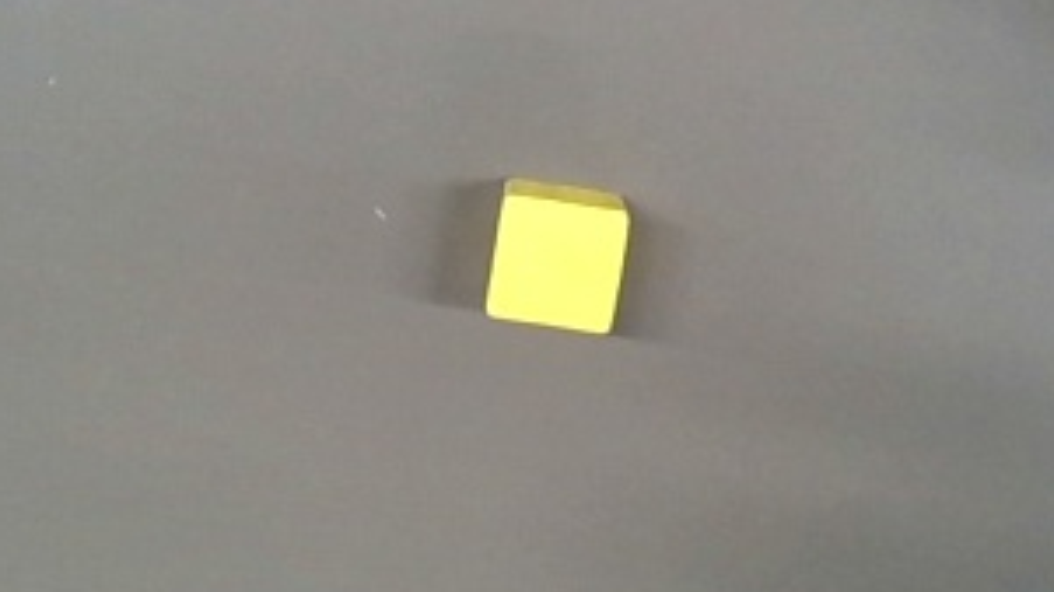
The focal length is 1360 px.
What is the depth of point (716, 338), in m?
0.575
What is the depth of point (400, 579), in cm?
59.4
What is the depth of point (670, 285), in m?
0.573
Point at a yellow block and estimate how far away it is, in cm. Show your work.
Location: (558, 260)
Endpoints: (549, 323), (569, 188)
Apparent span = √((569 - 549)² + (323 - 188)²) = 136 px
True span ≈ 5.4 cm
Distance from the camera = focal length × true span / apparent span = 1360 × 5.4 / 136 = 54.0 cm
